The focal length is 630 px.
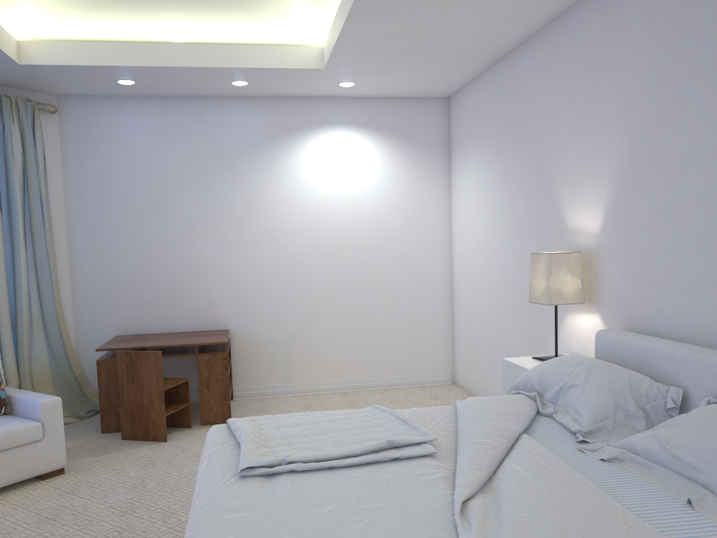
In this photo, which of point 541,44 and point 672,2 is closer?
point 672,2

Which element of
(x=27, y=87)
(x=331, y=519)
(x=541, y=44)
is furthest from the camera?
(x=27, y=87)

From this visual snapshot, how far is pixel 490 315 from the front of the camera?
4772mm

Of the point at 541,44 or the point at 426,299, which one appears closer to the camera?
the point at 541,44

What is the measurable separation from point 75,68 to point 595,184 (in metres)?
3.41

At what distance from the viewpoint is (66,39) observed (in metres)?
4.36

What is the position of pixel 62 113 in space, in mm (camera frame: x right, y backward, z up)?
(-2309, -5010, 1213)

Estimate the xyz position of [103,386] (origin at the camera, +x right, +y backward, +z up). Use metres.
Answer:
(-1.79, -4.38, -0.82)

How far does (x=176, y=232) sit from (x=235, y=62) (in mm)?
1495

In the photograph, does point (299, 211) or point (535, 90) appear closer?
point (535, 90)

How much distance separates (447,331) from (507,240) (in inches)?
56.5

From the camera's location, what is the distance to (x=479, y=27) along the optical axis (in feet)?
12.4

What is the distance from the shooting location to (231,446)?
7.72ft

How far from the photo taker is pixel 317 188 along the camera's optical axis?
5.38 metres

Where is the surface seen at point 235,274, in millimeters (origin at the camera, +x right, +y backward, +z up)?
(-1023, -5272, -49)

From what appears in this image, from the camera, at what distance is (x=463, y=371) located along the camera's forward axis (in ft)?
17.7

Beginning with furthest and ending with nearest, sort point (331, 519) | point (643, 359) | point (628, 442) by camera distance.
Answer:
point (643, 359) → point (628, 442) → point (331, 519)

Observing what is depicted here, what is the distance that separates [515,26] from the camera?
3.79 m

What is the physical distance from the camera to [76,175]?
198 inches

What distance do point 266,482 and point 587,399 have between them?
130 cm

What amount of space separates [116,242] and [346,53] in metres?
2.39

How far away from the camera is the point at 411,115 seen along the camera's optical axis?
550 centimetres

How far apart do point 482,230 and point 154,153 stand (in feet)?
8.80
